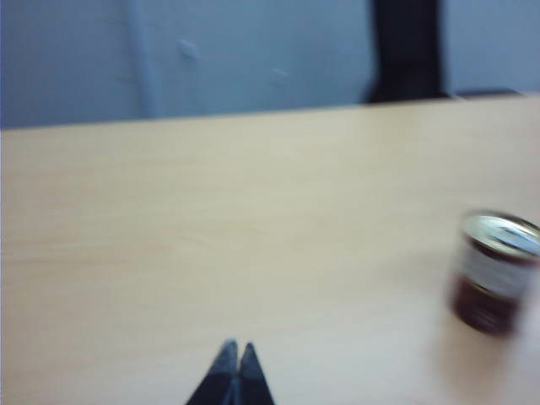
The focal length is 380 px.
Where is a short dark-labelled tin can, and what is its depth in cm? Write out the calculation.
Location: (499, 252)
Endpoints: (485, 332), (505, 214)
Apparent size = √((505 − 485)² + (332 − 214)²) = 120 px
Real size ≈ 9.0 cm
Depth = focal length × real size ÷ apparent size = 380 × 9.0 ÷ 120 = 28.5 cm
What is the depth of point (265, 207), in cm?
44.8
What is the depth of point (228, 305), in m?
0.315
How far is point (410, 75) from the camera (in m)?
1.545
